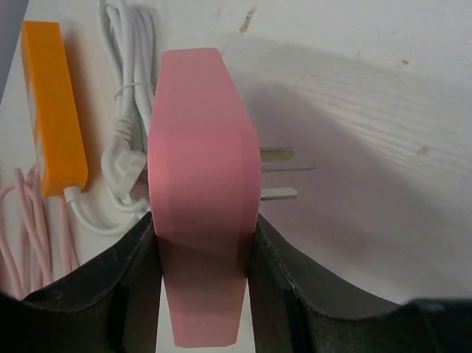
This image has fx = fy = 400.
### Work out how far the pink socket block at (205, 150) is from the camera's viewpoint. [mm]
around 106 millimeters

### Not the length, the width: how wide is the yellow plug at (54, 114)? [mm]
around 36 millimeters

### Tell me the distance from the camera to the yellow plug at (54, 114). [mm]
around 325 millimeters

